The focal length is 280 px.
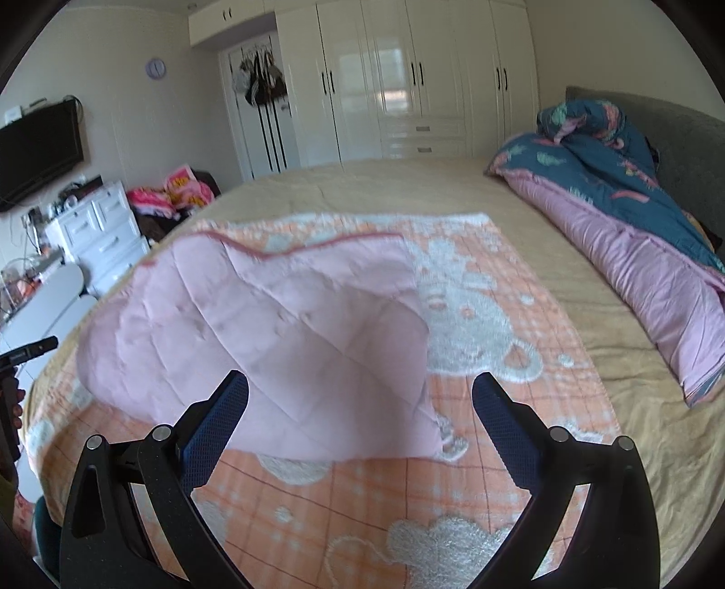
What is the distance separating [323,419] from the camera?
0.205 meters

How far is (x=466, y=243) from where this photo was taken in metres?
0.561

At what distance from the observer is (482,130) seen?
205.9 centimetres

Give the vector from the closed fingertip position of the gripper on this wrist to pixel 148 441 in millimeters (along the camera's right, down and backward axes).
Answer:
(-63, 5, 74)

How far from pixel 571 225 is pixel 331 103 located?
2.371m

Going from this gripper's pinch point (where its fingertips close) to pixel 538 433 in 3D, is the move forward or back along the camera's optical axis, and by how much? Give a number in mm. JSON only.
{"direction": "back", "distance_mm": 67}

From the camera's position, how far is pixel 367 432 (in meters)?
0.208

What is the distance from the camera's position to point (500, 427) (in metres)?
0.078

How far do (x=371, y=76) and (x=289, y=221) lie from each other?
83.25 inches

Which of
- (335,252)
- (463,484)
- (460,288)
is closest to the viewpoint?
(463,484)

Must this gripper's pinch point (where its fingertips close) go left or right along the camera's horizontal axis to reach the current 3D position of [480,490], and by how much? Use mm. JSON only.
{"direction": "right", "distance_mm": 106}

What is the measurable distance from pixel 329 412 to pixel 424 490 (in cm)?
11.5

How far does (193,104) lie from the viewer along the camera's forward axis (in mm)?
1967

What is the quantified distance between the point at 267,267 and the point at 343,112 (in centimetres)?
243.1

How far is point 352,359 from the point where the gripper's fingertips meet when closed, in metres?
0.103

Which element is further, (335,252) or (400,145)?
(400,145)

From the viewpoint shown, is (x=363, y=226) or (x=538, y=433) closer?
(x=538, y=433)

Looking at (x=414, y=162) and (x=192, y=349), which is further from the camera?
(x=414, y=162)

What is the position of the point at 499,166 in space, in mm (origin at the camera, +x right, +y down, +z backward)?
(551, -522, -916)

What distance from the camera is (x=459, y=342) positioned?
343 millimetres

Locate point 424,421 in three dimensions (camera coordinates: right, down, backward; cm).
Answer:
(5.4, 10.4, -21.4)

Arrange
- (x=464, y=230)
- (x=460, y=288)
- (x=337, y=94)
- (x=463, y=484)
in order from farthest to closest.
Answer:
(x=337, y=94), (x=464, y=230), (x=460, y=288), (x=463, y=484)

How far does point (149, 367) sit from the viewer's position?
227mm

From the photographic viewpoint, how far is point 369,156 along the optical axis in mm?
2380

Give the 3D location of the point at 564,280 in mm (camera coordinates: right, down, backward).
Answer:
(386, -32, -424)

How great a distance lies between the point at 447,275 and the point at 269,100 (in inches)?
123.15

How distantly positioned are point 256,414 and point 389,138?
2.598 m
